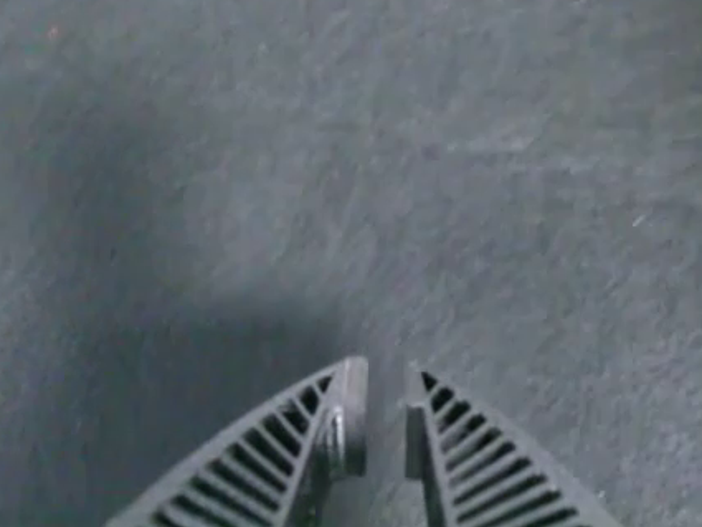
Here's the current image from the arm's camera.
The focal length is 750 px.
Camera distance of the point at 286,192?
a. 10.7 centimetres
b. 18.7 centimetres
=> b
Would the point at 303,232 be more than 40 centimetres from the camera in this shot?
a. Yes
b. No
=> b
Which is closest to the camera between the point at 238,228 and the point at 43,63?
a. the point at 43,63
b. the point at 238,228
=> b
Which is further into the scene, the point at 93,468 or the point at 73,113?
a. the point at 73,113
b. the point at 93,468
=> a
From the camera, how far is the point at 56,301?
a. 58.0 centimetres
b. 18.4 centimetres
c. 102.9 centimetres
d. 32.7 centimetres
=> b
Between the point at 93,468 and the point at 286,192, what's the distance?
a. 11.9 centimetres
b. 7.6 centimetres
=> b
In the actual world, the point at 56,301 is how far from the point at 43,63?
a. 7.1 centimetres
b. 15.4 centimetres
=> a
